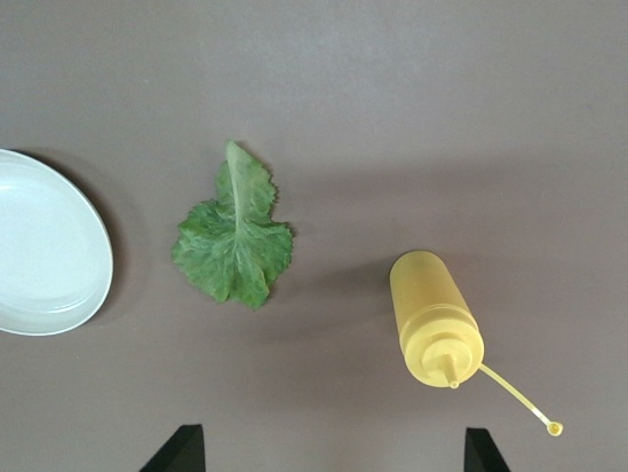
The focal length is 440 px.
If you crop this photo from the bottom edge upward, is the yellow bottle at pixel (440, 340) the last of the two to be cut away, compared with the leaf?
no

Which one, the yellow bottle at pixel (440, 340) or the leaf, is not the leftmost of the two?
the yellow bottle

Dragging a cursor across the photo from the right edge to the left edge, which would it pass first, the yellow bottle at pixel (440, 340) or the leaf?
the yellow bottle

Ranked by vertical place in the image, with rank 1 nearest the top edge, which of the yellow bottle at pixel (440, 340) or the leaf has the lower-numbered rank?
the leaf

